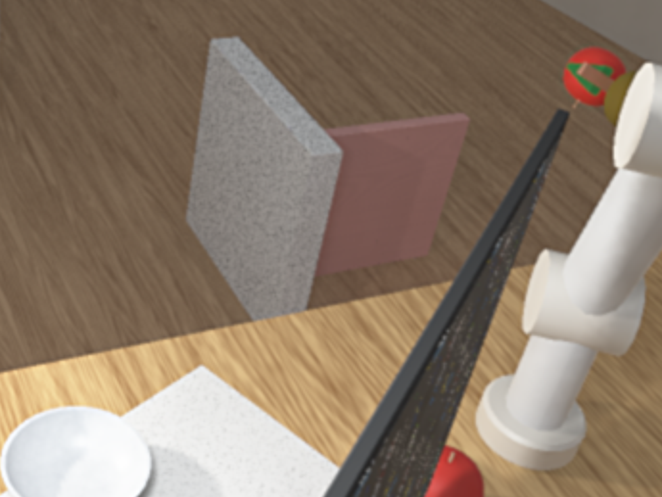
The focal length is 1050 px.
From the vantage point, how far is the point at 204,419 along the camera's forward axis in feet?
3.285

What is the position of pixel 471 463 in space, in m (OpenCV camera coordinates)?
(0.122, 0.188, 0.932)

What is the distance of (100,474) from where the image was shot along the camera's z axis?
36.11 inches

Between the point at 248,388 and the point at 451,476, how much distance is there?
23.6 cm

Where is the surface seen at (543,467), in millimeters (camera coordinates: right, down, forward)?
(204, 210, 1031)

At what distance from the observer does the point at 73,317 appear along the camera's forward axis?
2.465 meters

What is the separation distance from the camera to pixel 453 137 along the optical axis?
2.704m

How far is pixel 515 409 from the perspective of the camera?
3.394ft

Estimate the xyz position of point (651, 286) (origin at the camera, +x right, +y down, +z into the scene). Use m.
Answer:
(0.394, 0.047, 1.330)

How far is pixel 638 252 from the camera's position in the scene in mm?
859

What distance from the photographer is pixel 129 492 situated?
893mm

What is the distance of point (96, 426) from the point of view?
0.938 meters

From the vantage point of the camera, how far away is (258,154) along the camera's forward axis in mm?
2417
